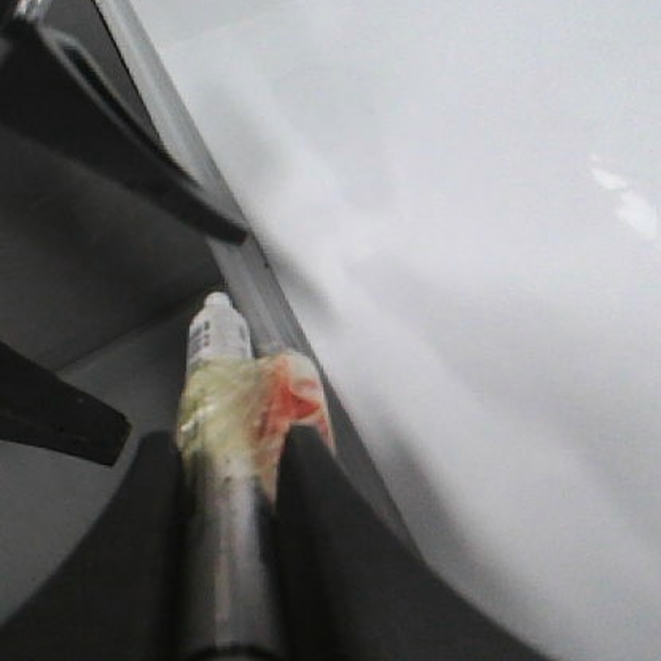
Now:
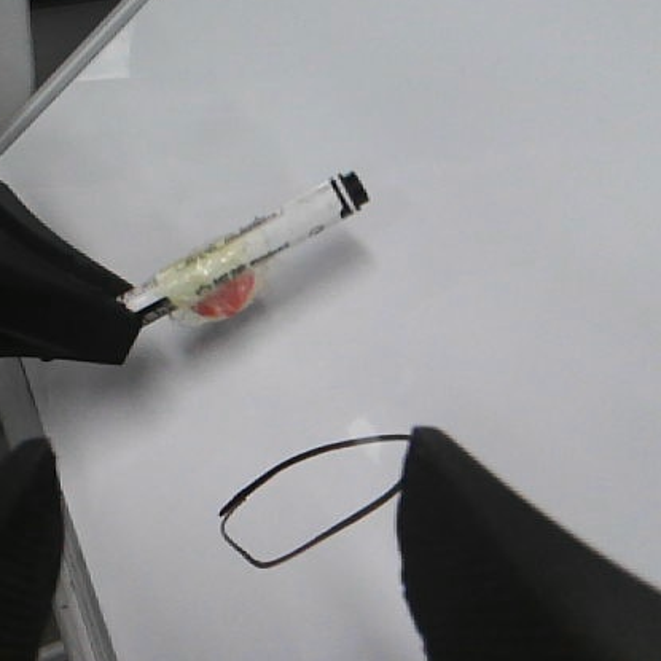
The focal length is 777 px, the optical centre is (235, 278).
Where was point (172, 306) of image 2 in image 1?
moved
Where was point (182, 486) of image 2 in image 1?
[414, 216]
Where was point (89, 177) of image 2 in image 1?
out of view
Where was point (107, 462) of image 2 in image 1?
[312, 212]
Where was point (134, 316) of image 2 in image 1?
moved
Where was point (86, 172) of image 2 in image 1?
out of view
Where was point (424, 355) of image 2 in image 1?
out of view
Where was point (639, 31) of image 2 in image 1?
out of view
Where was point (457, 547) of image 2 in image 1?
on the gripper
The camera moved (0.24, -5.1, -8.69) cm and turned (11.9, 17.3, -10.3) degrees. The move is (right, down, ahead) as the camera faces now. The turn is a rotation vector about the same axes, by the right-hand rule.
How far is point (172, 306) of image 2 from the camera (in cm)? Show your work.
Same point in image 1: it moved, so can't triangulate
Estimated depth ≈ 28.5 cm
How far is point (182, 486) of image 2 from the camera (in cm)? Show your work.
Same point in image 1: (414, 216)
Lens distortion: small
Without the rotation = (414, 216) rotated by (-11.9, -17.3, 10.3) degrees = (171, 390)
Parallax in y = 390 − 486 = -96 px
Pixels from centre = 390 − 278 = 112 px
Depth = (focal length × move down − pixels from centre × move ahead) / parallax = (777 × (-5.1) − 112 × (-8.69)) / (-96) = (-3962.7 − (-973.28)) / (-96) = -2989.42 / (-96) = 31.1 cm
